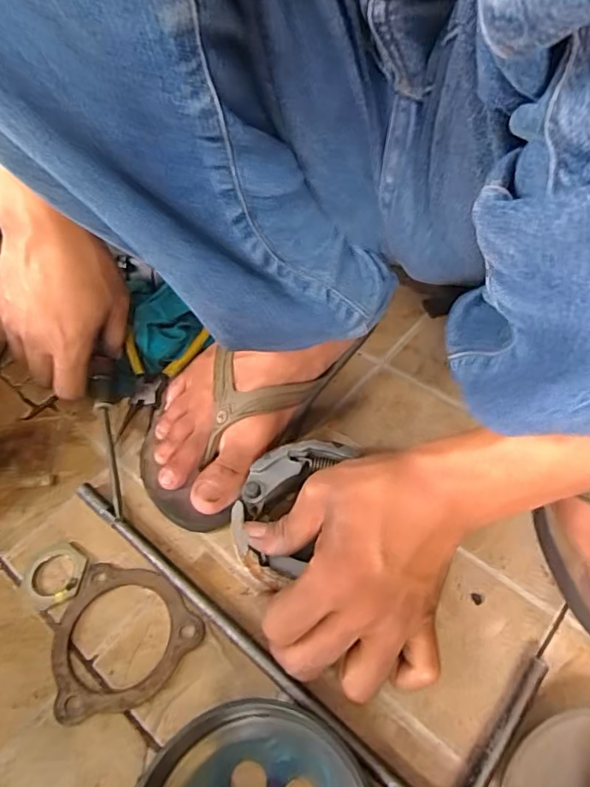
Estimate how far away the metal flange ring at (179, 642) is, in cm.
33.2
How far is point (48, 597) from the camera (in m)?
0.358
